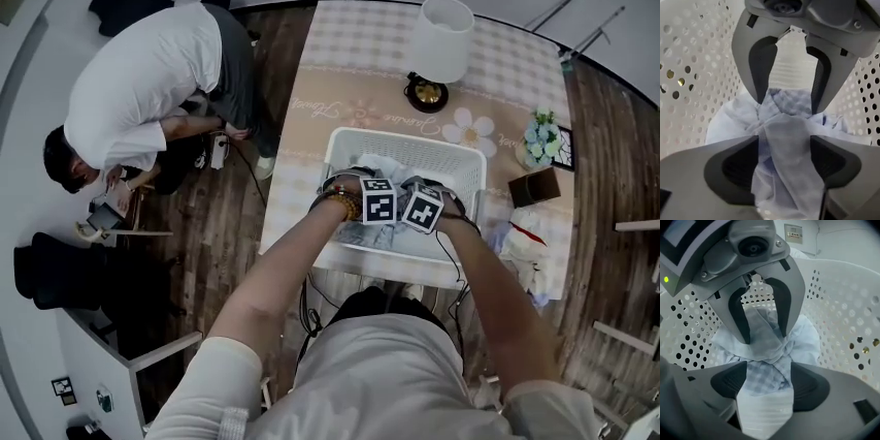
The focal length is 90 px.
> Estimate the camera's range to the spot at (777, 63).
About 9 inches.
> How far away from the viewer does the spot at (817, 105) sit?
About 4 inches.
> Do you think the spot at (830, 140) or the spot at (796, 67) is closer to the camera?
The spot at (830, 140).
